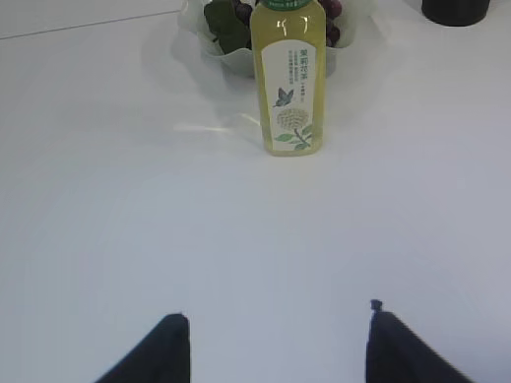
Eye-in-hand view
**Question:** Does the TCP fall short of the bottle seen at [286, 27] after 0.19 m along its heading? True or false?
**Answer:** true

